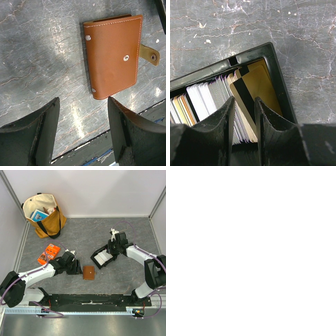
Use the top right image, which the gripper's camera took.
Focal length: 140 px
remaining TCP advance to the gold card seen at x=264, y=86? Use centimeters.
1.3 cm

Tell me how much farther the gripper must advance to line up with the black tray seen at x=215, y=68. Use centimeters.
0.5 cm

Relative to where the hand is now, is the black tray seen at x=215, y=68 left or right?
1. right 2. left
2. left

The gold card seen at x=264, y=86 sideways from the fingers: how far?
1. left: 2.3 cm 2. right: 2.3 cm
2. right: 2.3 cm

